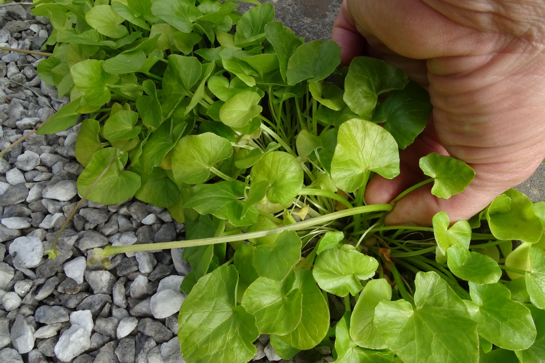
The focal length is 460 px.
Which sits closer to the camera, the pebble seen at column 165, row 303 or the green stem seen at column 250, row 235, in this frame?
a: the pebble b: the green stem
b
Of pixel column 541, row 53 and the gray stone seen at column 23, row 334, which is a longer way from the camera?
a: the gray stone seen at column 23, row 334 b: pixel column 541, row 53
a
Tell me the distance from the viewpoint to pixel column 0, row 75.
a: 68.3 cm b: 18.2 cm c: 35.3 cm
c
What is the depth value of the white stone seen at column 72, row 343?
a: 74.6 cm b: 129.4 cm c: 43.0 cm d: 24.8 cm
d
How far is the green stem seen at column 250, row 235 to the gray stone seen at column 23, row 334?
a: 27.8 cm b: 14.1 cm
b
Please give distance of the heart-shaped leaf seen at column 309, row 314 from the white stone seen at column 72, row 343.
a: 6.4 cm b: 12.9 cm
b
